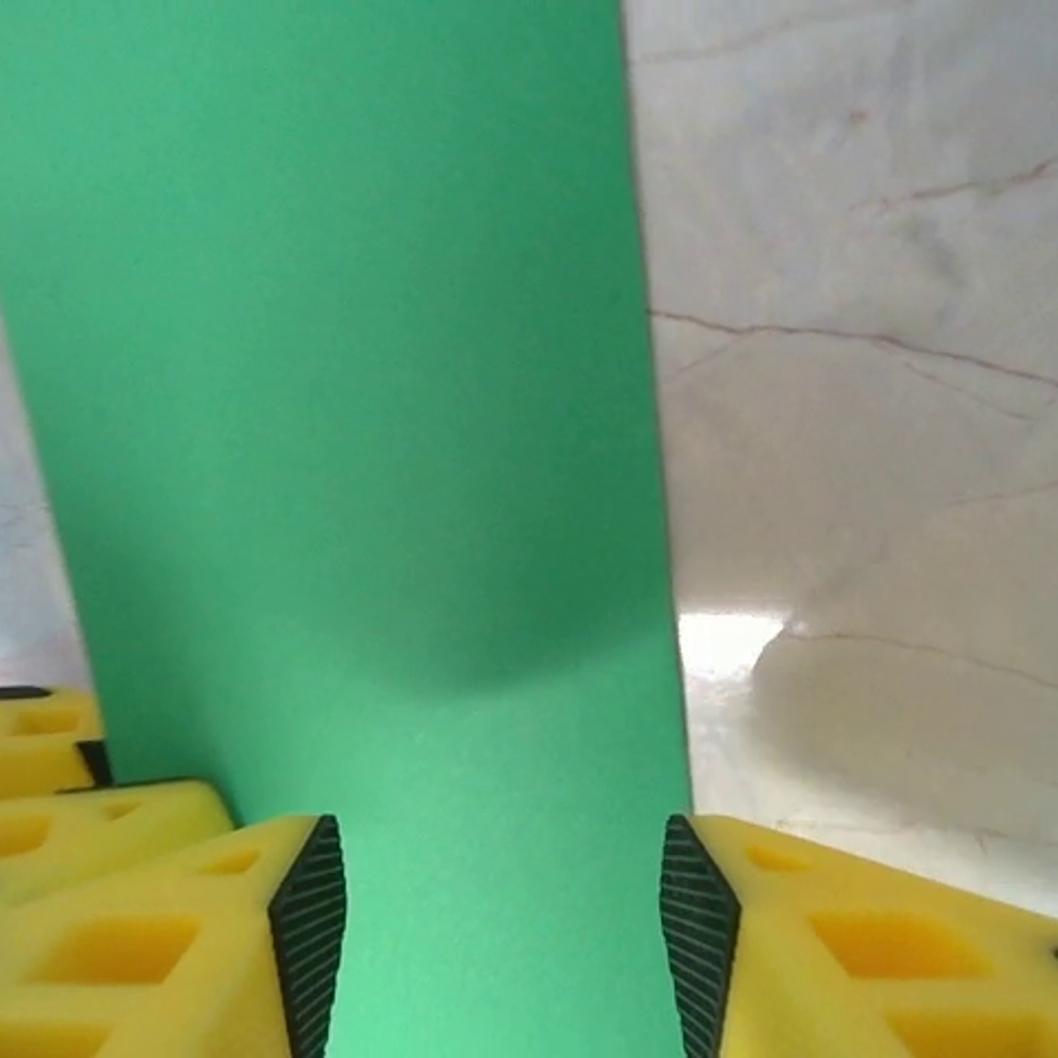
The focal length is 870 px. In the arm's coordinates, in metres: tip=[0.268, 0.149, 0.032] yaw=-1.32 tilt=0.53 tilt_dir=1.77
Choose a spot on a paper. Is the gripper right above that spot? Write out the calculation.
Paper: pixel (322, 375)
Going straight down, the gripper lands at: (593, 736)
Error right in the picture: about -0.039 m
Error up in the picture: about 0.043 m
Picture right, in the arm's axes = (cos(yaw), sin(yaw)) = (cos(-1.32), sin(-1.32)) = (0.248, -0.969)
Picture up, in the arm's axes = (-sin(yaw), cos(yaw)) = (0.969, 0.248)
Move = error right * picture right + error up * picture up = -0.039 * (0.248, -0.969) + 0.043 * (0.969, 0.248) = (0.032, 0.048) m
Target = tip + move = (0.268, 0.149) + (0.032, 0.048) = (0.300, 0.197) m
Distance to move = sqrt(0.032^2 + 0.048^2) = 0.058 m
Lined up (within 0.02 m)? 0.058 >= 0.02, so no
